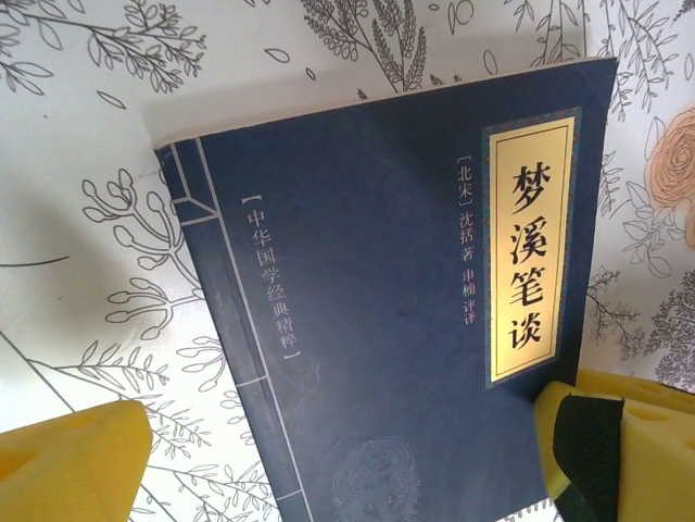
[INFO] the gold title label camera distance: 13.9cm
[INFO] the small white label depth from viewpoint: Not in this picture
